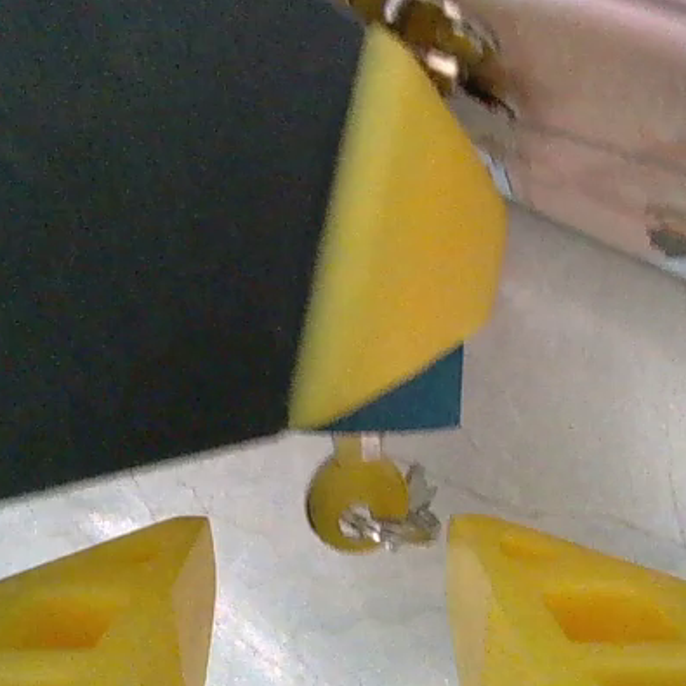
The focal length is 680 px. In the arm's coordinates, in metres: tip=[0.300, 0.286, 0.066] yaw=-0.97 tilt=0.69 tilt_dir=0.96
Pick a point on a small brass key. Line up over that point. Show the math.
Small brass key: at (360, 502)
Where the gripper would land: (345, 539)
Gap right in the image ≈ 0.002 m
Gap up in the image ≈ 0.006 m
Image right, in the arm's axes = (cos(yaw), sin(yaw)) = (cos(-0.97), sin(-0.97)) = (0.565, -0.825)
Image up, in the arm's axes = (-sin(yaw), cos(yaw)) = (0.825, 0.565)
Move = gap right · image right + gap up · image up = 0.002 · (0.565, -0.825) + 0.006 · (0.825, 0.565) = (0.006, 0.002) m
New position = tip + move = (0.300, 0.286) + (0.006, 0.002) = (0.306, 0.288) m
Distance to move = √(0.006² + 0.002²) = 0.006 m
Lined up before moving (within 0.02 m)? 0.006 < 0.02, so yes
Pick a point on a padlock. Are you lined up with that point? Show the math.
Padlock: at (415, 393)
Where the gripper would land: (345, 539)
Gap right in the image ≈ 0.012 m
Gap up in the image ≈ 0.022 m
Image right, in the arm's axes = (cos(yaw), sin(yaw)) = (cos(-0.97), sin(-0.97)) = (0.565, -0.825)
Image up, in the arm's axes = (-sin(yaw), cos(yaw)) = (0.825, 0.565)
Move = gap right · image right + gap up · image up = 0.012 · (0.565, -0.825) + 0.022 · (0.825, 0.565) = (0.025, 0.003) m
New position = tip + move = (0.300, 0.286) + (0.025, 0.003) = (0.325, 0.289) m
Distance to move = √(0.025² + 0.003²) = 0.025 m
Lined up (within 0.02 m)? 0.025 ≥ 0.02, so no
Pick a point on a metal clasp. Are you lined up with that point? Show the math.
Metal clasp: at (421, 21)
Where the gripper would land: (345, 539)
Gap right in the image ≈ 0.018 m
Gap up in the image ≈ 0.062 m
Image right, in the arm's axes = (cos(yaw), sin(yaw)) = (cos(-0.97), sin(-0.97)) = (0.565, -0.825)
Image up, in the arm's axes = (-sin(yaw), cos(yaw)) = (0.825, 0.565)
Move = gap right · image right + gap up · image up = 0.018 · (0.565, -0.825) + 0.062 · (0.825, 0.565) = (0.061, 0.020) m
New position = tip + move = (0.300, 0.286) + (0.061, 0.020) = (0.361, 0.306) m
Distance to move = √(0.061² + 0.020²) = 0.064 m
Lined up (within 0.02 m)? 0.064 ≥ 0.02, so no
